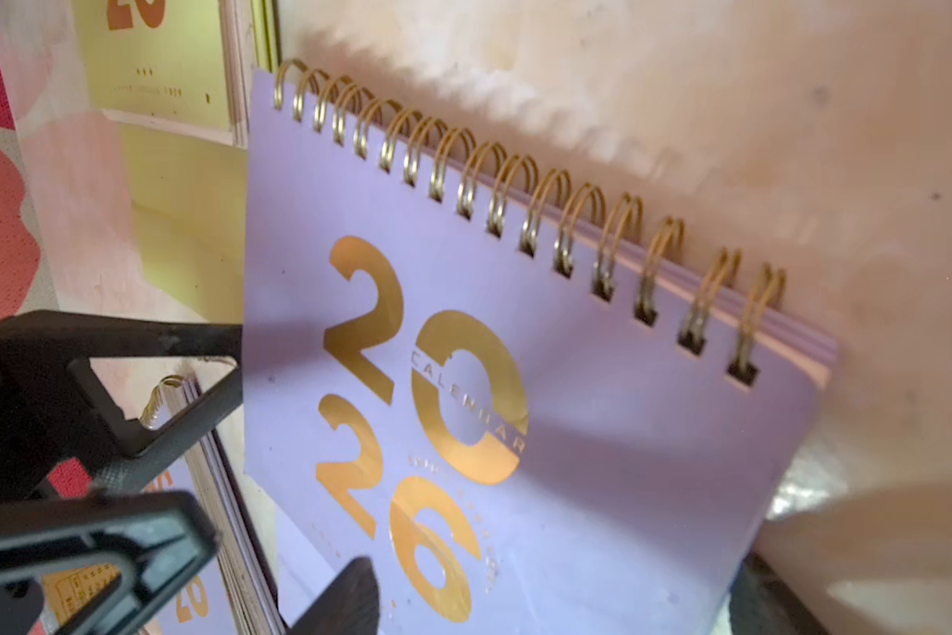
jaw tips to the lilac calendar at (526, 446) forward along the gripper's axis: 0.021 meters
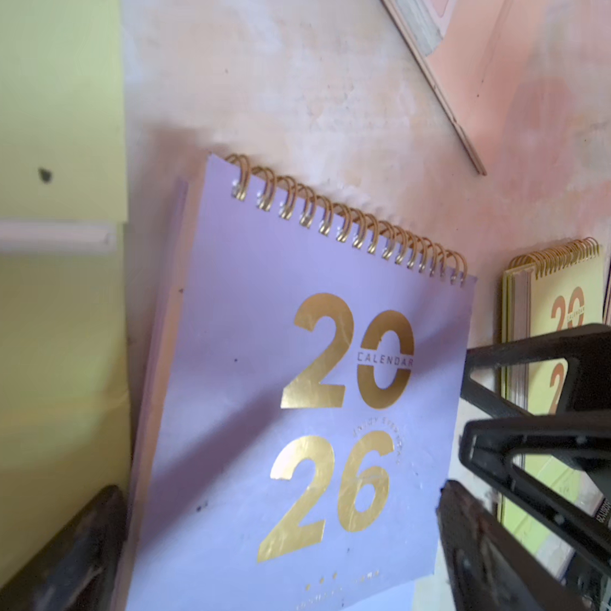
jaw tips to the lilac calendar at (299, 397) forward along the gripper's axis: 0.027 meters
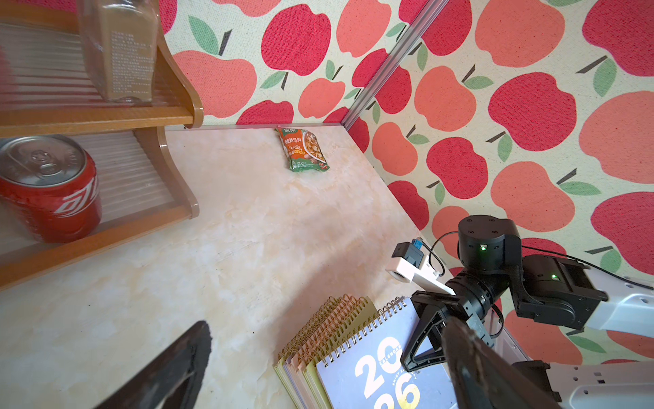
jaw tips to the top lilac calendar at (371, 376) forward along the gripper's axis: 0.091 meters
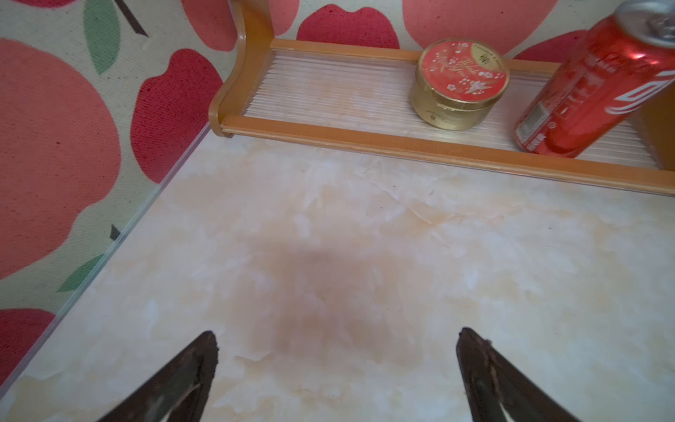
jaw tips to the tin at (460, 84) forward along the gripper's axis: 0.216 meters
